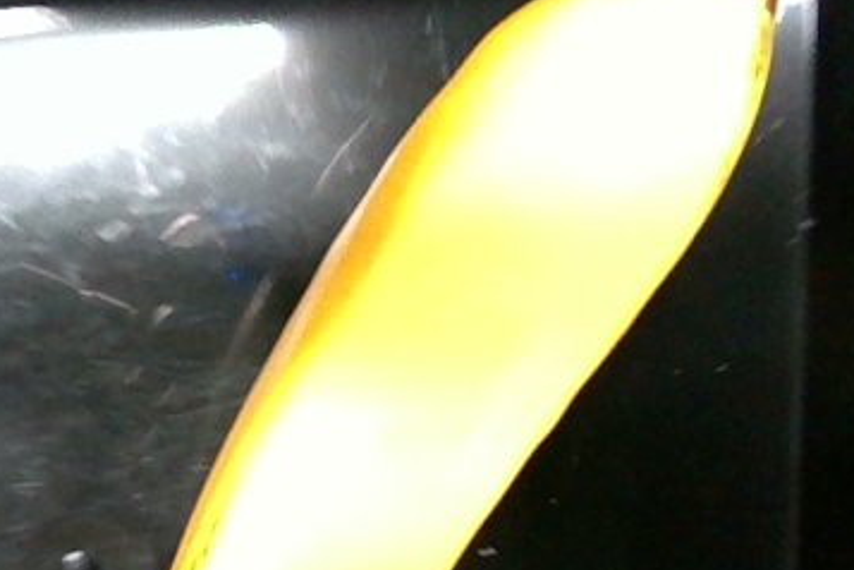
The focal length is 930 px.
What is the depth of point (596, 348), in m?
0.111
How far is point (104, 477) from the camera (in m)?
0.186
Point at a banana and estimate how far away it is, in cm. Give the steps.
Pixel: (560, 173)
Edge pixels: (266, 363), (506, 488)
Span in the image = √((506 − 266)² + (488 − 363)²) = 271 px
Physical span ≈ 3.3 cm
Depth = focal length × physical span / span in the image = 930 × 3.3 / 271 = 11.3 cm
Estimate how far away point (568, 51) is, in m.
0.105
